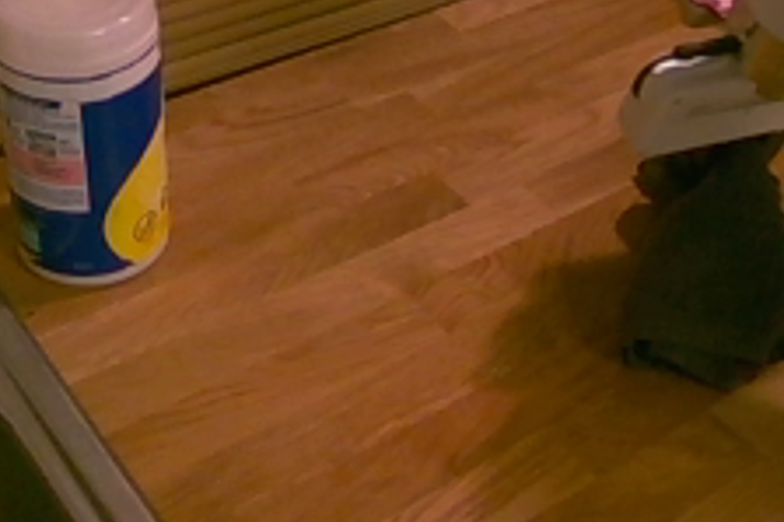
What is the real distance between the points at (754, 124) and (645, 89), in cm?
9.6
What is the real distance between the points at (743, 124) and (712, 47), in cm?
8.2
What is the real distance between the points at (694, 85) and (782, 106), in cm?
8.5
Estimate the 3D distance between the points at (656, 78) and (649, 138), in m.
0.048
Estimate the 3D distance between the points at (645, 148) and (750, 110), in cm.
7.4
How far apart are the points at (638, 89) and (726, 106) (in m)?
0.066
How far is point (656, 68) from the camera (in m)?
0.871
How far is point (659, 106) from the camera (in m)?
0.880
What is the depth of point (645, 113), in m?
0.892
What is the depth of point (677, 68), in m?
0.875
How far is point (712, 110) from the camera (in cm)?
90.7
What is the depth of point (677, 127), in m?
0.906
